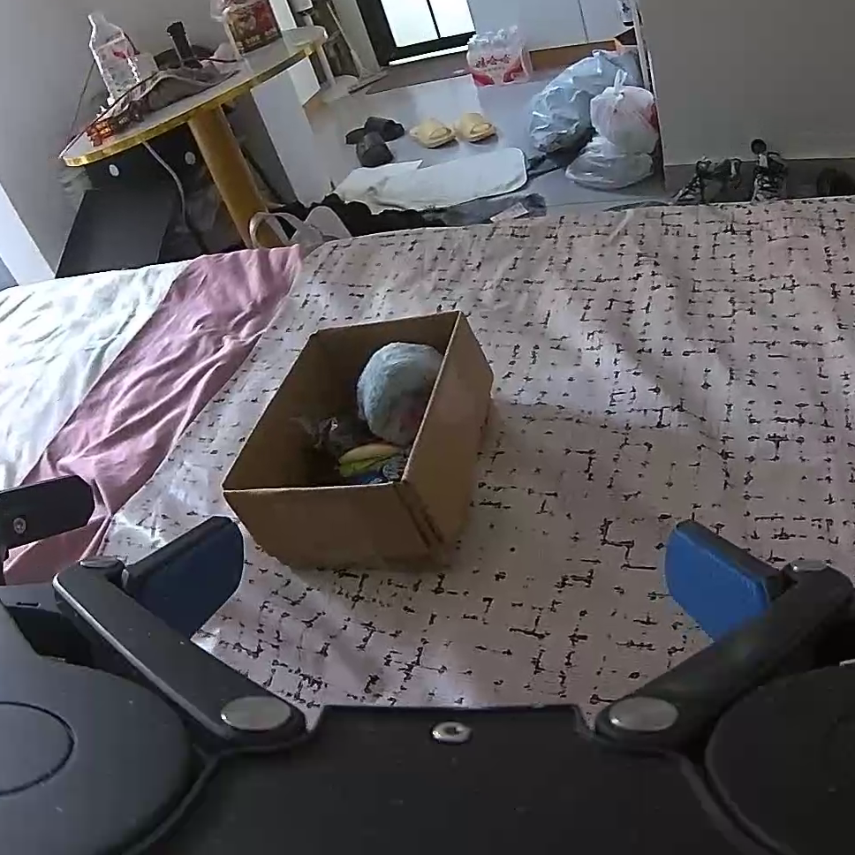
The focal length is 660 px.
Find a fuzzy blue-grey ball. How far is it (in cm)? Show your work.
Location: (400, 374)
Endpoints: (378, 436), (409, 343)
Span in pixels = sqrt((409 - 378)^2 + (436 - 343)^2) = 98 px
True span ≈ 8.2 cm
Distance from the camera = focal length * true span / span in pixels = 660 * 8.2 / 98 = 55.2 cm
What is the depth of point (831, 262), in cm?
61.9
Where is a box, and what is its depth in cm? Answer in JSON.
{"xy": [411, 522], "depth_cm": 43.7}
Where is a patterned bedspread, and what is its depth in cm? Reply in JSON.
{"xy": [842, 382], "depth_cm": 51.9}
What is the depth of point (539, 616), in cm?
43.6
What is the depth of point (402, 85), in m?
3.107
